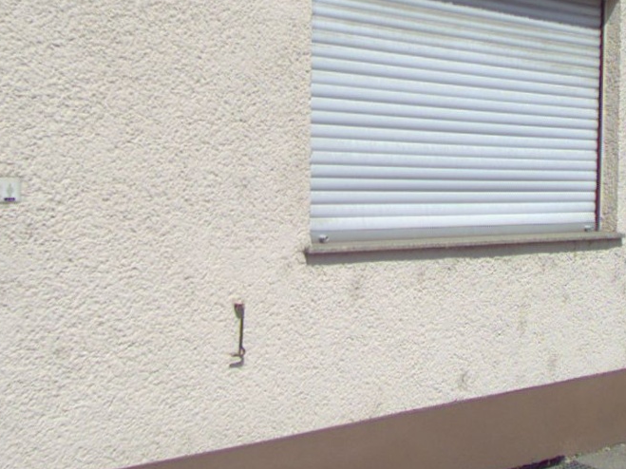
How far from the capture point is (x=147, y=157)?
3.38 meters

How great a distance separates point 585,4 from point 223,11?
8.01 feet

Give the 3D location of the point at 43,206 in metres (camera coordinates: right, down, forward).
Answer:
(-0.91, -0.09, 3.13)

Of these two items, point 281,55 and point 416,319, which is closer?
point 281,55

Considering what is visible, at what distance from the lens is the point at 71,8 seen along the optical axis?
3.17m

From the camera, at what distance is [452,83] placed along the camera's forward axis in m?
4.52

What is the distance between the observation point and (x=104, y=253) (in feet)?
10.8

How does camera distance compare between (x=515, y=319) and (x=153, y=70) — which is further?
(x=515, y=319)

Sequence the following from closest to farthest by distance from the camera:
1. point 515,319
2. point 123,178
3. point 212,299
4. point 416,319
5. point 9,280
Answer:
point 9,280, point 123,178, point 212,299, point 416,319, point 515,319

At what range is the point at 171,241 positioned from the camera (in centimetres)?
345

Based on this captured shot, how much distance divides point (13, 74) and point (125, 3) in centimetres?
50

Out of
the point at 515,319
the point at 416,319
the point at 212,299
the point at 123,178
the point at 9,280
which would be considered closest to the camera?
the point at 9,280

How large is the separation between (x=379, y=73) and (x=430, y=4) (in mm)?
428

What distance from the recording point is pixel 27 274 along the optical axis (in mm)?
3095

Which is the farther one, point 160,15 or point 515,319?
point 515,319

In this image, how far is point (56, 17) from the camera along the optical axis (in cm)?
313

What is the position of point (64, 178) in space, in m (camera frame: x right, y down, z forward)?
(-0.85, -0.18, 3.17)

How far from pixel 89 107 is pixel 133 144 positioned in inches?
8.1

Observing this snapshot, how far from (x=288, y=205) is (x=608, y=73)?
2.42 meters

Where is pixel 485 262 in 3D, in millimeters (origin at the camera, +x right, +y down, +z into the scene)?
(827, 129, 4570)

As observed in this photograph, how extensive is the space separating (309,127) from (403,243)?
0.67 meters

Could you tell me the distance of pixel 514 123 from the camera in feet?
15.8

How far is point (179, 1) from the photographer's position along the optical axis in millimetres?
3435
